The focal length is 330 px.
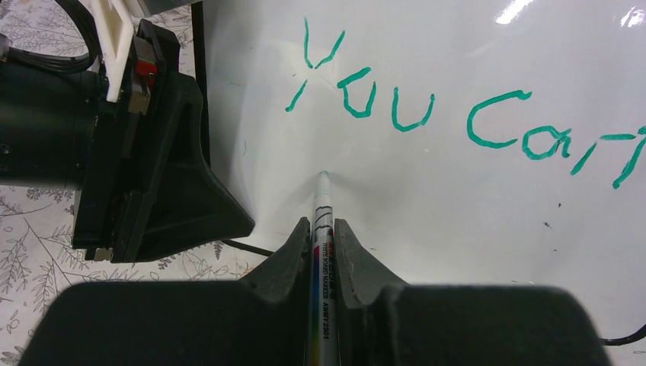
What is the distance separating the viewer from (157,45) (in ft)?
0.50

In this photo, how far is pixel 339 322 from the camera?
90 mm

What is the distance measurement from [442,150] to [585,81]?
68mm

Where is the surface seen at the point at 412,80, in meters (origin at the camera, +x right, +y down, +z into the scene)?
(0.043, -0.053, 0.163)

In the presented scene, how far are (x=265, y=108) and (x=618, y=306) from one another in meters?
0.25

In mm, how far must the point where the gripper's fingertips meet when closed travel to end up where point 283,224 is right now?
82

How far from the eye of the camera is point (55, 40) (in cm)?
35.6

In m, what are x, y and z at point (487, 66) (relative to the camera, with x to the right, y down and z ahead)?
(0.075, -0.056, 0.153)

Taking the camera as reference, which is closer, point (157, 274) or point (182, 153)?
point (182, 153)

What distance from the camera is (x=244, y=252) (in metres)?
0.27

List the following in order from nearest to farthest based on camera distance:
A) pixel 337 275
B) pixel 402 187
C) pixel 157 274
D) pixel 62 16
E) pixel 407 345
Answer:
pixel 407 345
pixel 337 275
pixel 402 187
pixel 157 274
pixel 62 16

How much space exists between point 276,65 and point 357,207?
95 mm

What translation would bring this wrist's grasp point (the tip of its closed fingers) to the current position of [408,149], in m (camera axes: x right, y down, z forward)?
(0.046, -0.039, 0.032)

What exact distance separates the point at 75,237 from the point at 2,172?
38mm

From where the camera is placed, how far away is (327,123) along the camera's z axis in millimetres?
184

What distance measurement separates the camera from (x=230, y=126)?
0.20m

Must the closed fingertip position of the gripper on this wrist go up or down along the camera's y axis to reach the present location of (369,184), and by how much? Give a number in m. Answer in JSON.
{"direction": "up", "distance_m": 0.019}

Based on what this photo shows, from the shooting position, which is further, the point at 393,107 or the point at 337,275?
the point at 393,107

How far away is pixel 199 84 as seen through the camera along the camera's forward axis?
18.7 cm

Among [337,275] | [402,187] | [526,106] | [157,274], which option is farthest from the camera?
[157,274]

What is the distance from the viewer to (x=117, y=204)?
15.8 centimetres

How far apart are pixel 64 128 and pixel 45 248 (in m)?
0.19

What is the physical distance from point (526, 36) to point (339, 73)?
0.09 metres

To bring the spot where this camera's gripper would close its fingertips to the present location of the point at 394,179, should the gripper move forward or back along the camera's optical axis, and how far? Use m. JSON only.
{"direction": "forward", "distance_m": 0.042}

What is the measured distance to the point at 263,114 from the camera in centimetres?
18.9

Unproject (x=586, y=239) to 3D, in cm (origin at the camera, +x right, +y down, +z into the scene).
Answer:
(14.8, 3.0, 18.6)

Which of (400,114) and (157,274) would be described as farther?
(157,274)
